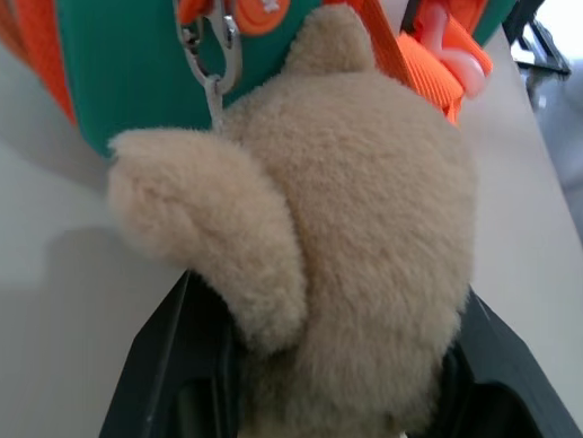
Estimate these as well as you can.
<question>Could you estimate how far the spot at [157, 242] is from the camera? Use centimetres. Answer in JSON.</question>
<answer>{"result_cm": 6.2}</answer>
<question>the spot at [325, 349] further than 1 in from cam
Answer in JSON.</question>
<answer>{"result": true}</answer>
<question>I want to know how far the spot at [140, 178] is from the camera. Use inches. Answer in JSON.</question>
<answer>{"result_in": 2.4}</answer>
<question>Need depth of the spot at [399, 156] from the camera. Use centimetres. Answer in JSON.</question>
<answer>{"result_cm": 6.9}</answer>
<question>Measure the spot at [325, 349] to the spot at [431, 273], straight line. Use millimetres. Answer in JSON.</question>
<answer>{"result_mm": 18}</answer>
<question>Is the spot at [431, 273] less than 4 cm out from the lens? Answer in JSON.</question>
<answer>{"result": false}</answer>
